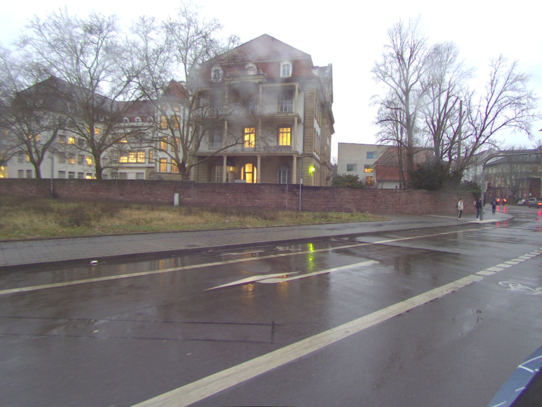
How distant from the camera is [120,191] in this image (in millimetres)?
34585

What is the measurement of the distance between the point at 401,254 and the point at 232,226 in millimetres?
6789

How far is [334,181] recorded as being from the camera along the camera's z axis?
3083 cm

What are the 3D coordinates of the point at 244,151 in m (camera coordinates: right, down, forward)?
(-3.23, -6.12, 40.98)

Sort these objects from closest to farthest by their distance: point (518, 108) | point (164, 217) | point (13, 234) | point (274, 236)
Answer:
point (13, 234)
point (274, 236)
point (164, 217)
point (518, 108)

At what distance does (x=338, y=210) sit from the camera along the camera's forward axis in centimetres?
2566

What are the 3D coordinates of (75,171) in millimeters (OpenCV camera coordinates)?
(-39090, -6201, 65808)

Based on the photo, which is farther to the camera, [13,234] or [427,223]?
[427,223]

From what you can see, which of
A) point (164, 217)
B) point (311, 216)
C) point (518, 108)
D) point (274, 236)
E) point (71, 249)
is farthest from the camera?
point (518, 108)

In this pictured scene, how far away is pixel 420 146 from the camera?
34.0 meters

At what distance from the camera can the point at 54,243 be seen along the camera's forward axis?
882cm

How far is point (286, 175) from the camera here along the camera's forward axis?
43473 mm

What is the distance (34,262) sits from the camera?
6869mm

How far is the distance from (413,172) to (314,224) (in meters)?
21.0

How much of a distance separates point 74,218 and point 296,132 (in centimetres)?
3102

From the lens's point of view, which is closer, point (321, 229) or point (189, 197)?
point (321, 229)

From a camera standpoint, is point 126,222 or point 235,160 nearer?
point 126,222

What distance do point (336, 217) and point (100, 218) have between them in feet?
41.5

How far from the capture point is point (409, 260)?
864 cm

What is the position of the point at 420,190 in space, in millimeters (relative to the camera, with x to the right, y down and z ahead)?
(14071, -1184, 32121)

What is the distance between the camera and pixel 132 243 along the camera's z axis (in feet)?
30.7

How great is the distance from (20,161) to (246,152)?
49.0m

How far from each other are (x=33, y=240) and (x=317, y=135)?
43262mm
